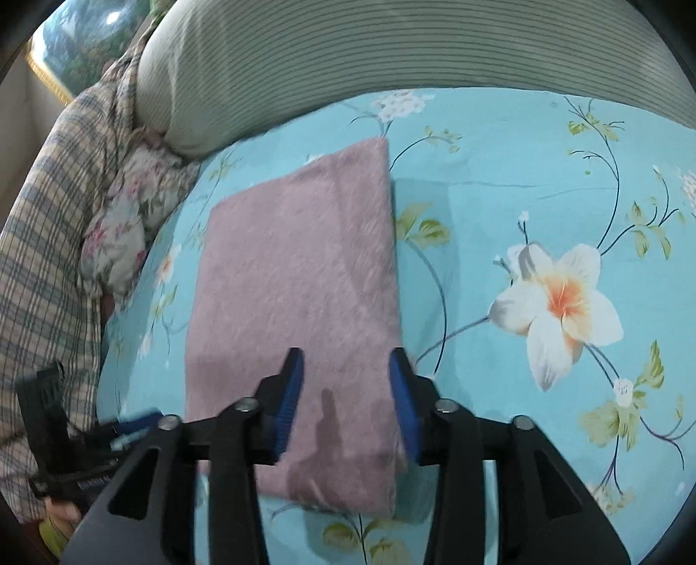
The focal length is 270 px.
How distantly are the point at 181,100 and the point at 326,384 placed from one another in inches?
22.18

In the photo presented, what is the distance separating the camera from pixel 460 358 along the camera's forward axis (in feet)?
0.567

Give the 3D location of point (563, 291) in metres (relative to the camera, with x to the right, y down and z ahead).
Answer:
(0.157, 0.001, 0.145)

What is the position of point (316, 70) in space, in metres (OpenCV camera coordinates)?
(-0.041, -0.320, 0.293)

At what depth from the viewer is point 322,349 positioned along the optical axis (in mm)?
170

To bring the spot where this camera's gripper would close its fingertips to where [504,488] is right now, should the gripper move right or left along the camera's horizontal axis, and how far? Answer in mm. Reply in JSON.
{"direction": "right", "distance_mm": 43}

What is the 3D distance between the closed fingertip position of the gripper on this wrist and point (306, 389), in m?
0.054

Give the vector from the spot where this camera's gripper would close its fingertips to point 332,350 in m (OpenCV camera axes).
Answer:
(-0.009, 0.001, 0.037)

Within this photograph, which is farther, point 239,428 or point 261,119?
point 261,119

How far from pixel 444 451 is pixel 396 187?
0.237 meters

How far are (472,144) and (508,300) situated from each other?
163 mm

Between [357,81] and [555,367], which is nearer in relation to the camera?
[555,367]

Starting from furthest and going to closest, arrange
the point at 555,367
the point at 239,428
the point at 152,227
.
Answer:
the point at 152,227
the point at 555,367
the point at 239,428

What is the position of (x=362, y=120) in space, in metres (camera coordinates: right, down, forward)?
(0.023, -0.213, 0.289)

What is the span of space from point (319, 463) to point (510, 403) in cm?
12.9

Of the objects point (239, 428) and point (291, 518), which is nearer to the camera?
point (239, 428)

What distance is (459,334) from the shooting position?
0.181m

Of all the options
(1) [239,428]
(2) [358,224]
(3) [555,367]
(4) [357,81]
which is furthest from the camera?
(4) [357,81]

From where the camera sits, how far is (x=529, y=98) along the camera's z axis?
0.646ft

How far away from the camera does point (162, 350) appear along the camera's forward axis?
323 millimetres

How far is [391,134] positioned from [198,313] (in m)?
0.285

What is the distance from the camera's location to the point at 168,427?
0.061 metres

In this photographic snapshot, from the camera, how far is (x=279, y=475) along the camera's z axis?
0.505 feet

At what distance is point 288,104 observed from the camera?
355mm

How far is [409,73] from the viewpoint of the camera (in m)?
0.261

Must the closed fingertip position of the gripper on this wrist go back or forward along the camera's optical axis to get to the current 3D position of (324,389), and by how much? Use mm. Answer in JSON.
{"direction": "forward", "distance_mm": 31}

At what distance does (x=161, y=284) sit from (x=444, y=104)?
1.708ft
